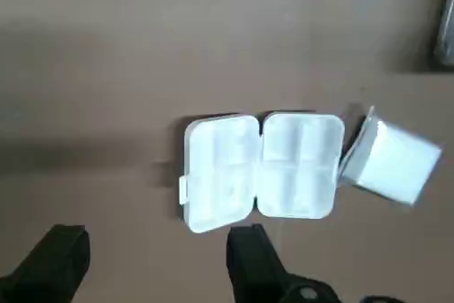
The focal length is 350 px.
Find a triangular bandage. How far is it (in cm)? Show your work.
Pixel: (401, 161)
Edge pixels: (373, 191), (407, 131)
Apparent size = sqrt((407 - 373)^2 + (191 - 131)^2) = 69 px
Real size: about 7.3 cm
Depth = focal length * real size / apparent size = 350 * 7.3 / 69 = 37.0 cm
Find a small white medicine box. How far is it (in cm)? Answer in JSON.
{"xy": [301, 166], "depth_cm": 35.1}
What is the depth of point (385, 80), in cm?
36.2
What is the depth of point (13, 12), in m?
0.272
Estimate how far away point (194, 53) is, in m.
0.312
